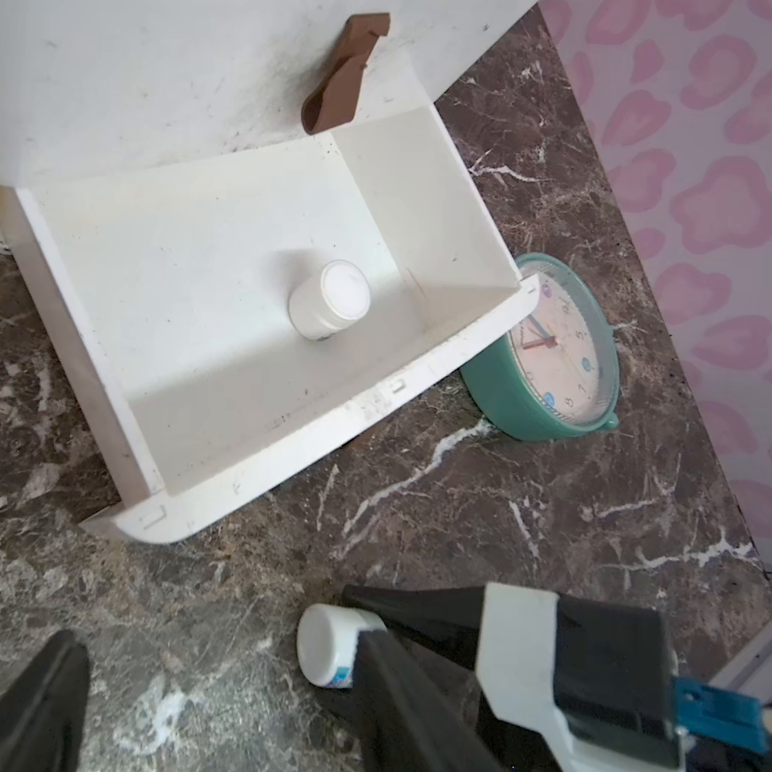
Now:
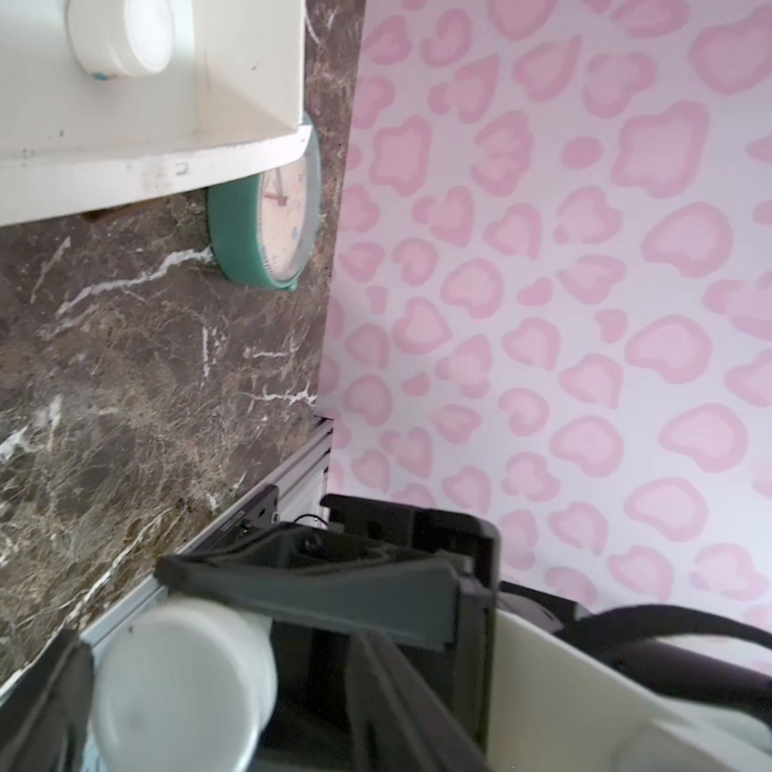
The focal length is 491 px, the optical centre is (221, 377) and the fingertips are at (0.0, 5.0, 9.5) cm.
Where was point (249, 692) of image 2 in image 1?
out of view
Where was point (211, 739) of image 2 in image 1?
out of view
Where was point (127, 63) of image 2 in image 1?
[337, 323]
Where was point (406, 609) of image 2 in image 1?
out of view
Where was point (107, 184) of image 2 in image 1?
[334, 430]
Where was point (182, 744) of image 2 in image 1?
out of view
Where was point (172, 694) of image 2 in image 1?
out of view
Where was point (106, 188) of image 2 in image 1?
[335, 432]
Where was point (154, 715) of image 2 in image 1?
out of view
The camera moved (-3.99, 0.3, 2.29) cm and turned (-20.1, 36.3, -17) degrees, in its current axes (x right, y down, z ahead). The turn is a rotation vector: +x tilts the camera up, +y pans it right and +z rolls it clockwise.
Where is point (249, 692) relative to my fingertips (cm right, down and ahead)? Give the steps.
In image 1: out of view, so can't triangulate
Depth ~ 9.3 cm
Right of the camera ~ 0.5 cm
Down from the camera ~ 5.6 cm
From the fingertips = (right, down, depth) - fingertips = (0.5, 5.6, 9.3) - (0.0, 5.0, 9.5) = (0.5, 0.6, -0.2) cm
Is that point where the fingertips would close? yes
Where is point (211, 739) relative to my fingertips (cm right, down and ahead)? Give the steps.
In image 1: out of view, so can't triangulate
Depth ~ 9.3 cm
Right of the camera ~ -0.2 cm
Down from the camera ~ 6.5 cm
From the fingertips = (right, down, depth) - fingertips = (-0.2, 6.5, 9.3) - (0.0, 5.0, 9.5) = (-0.2, 1.5, -0.2) cm
Is that point where the fingertips would close? maybe
